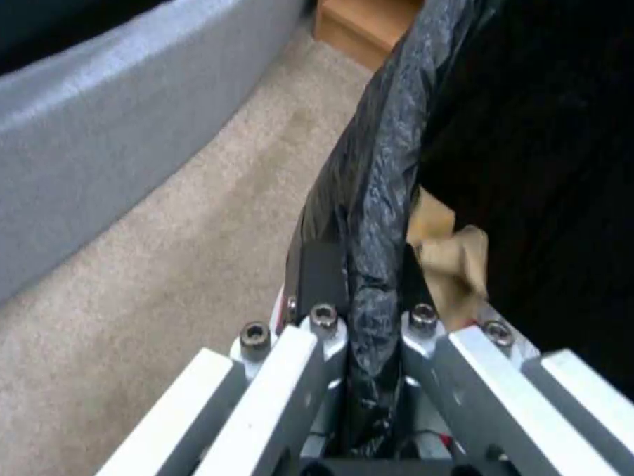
In this picture, how far from the camera is the spot at pixel (406, 349)?
Approximately 94 millimetres.

depth of the spot at pixel (514, 387)
Approximately 70 millimetres.

Is the spot at pixel (42, 140) less than 800 millimetres from the camera?
Yep.

I'd like the distance from the camera to the spot at pixel (119, 142).
Approximately 444 millimetres.

Looking at this photo, what's the depth of the spot at pixel (118, 278)?
Approximately 467 millimetres.

